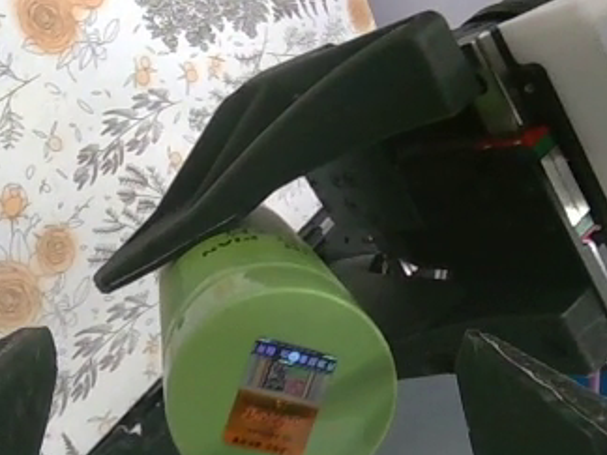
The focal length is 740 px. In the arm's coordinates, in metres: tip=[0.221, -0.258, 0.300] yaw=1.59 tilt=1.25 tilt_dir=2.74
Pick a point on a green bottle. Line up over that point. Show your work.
Green bottle: at (280, 367)
Where the gripper would land: (255, 346)
Gap right in the picture ≈ 0.006 m
Gap up in the picture ≈ -0.004 m
Picture right, in the arm's axes = (cos(yaw), sin(yaw)) = (cos(1.59), sin(1.59)) = (-0.019, 1.000)
Picture up, in the arm's axes = (-sin(yaw), cos(yaw)) = (-1.000, -0.019)
Move = gap right × picture right + gap up × picture up = 0.006 × (-0.019, 1.000) + (-0.004) × (-1.000, -0.019) = (0.004, 0.006) m
Goal = tip + move = (0.221, -0.258) + (0.004, 0.006) = (0.225, -0.252) m
Length of the move = √(0.004² + 0.006²) = 0.007 m
Lined up before moving (within 0.02 m)? 0.007 < 0.02, so yes
